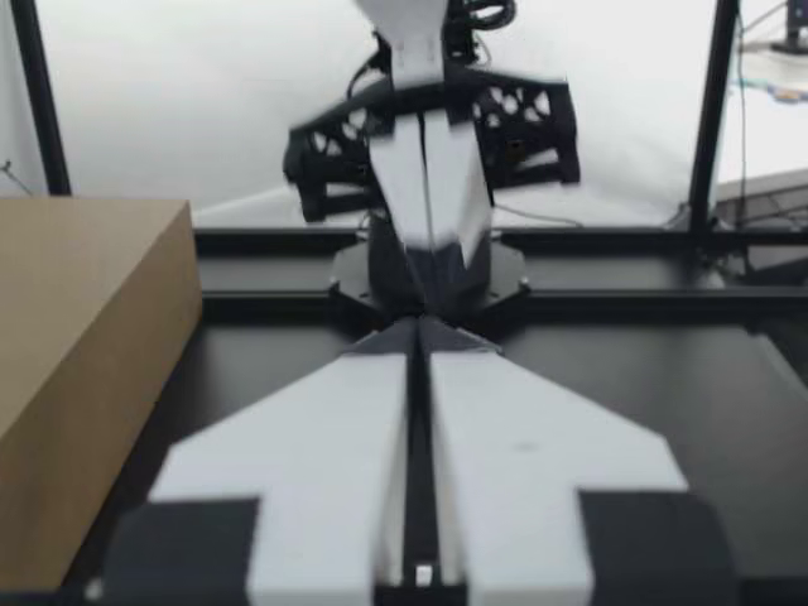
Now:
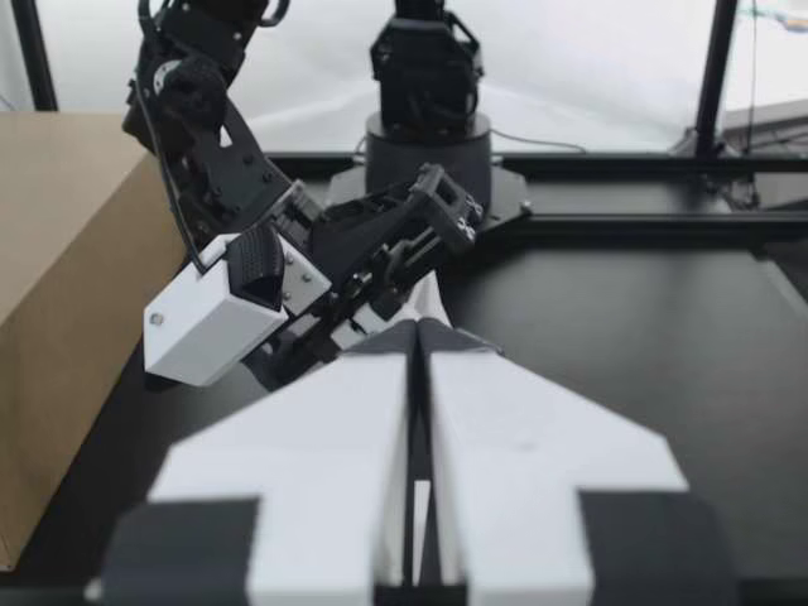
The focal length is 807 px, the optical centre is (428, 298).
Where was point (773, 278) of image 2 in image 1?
[766, 352]
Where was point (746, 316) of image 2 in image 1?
[741, 392]
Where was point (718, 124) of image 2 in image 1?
[711, 198]
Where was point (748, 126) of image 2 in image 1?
[740, 198]
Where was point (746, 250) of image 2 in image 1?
[740, 326]
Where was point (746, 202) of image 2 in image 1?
[740, 276]
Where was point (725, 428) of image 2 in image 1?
[721, 507]
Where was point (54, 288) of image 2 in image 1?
[69, 376]
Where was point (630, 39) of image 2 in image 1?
[623, 119]
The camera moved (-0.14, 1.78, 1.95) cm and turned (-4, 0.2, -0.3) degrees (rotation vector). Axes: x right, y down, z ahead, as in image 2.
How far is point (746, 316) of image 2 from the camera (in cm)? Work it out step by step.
Same point in image 1: (741, 392)
Lens distortion: small
Corrected for the turn = (741, 392) rotated by (4, -0.2, 0.3) degrees = (736, 337)
Parallax in y = 337 - 316 = 21 px
Pixels from centre = 337 - 298 = 39 px
Depth = (focal length * move down - pixels from centre * move ahead) / parallax = (807 * 1.78 - 39 * 1.95) / 21 = (1436.46 - 76.05) / 21 = 1360.41 / 21 = 64.8 cm
